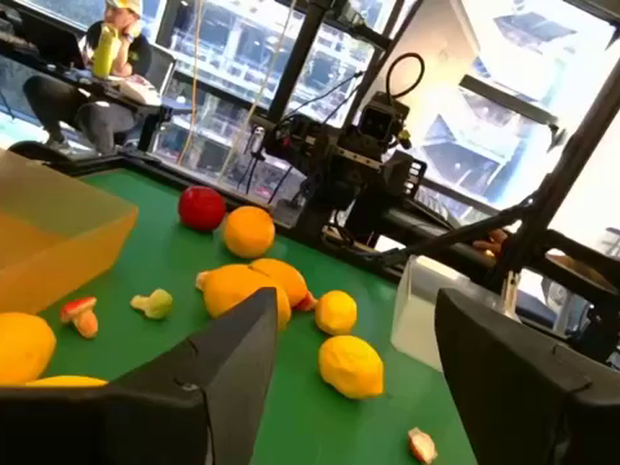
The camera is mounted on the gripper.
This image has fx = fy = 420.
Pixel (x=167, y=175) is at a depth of 77 cm.
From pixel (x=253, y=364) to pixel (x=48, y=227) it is 46 cm.
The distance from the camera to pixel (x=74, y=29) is 211 cm.
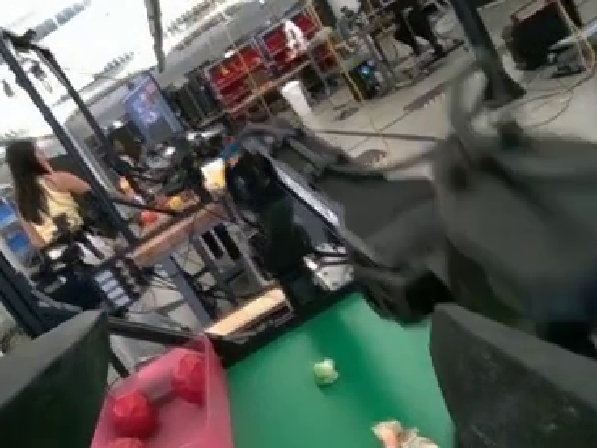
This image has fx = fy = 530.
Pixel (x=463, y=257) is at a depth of 21 cm.
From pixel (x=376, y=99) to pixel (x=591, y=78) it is 230 cm.
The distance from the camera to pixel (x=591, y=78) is 364 cm.
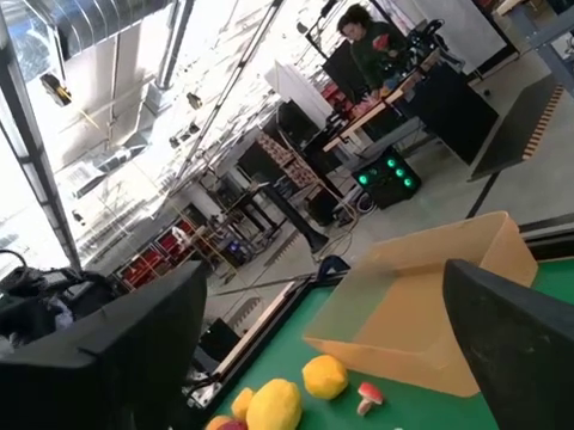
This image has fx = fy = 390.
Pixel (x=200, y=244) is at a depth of 522 cm.
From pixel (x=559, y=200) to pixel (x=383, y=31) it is 208 cm.
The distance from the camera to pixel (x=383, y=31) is 331 cm.
